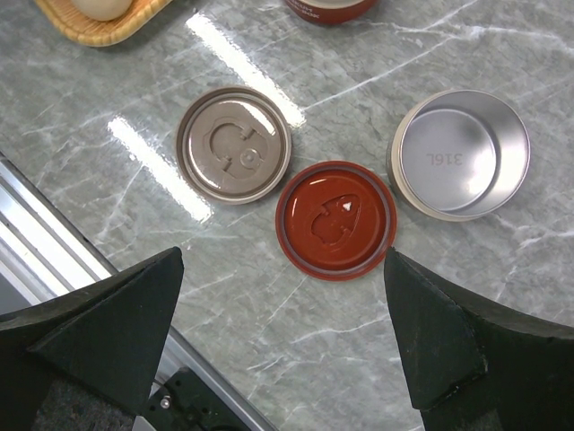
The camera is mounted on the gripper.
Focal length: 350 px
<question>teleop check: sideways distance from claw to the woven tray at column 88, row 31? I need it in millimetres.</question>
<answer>left 201 millimetres</answer>
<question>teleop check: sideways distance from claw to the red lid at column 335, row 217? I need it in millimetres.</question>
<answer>right 46 millimetres</answer>
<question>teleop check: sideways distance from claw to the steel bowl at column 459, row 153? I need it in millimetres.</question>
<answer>right 166 millimetres</answer>
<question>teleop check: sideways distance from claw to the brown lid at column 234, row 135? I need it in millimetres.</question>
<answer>left 57 millimetres</answer>
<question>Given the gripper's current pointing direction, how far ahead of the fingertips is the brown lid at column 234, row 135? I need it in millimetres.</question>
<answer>approximately 209 millimetres</answer>
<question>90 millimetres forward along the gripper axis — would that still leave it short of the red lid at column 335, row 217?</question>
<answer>yes</answer>
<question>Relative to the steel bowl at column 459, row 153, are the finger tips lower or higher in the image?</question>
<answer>lower</answer>
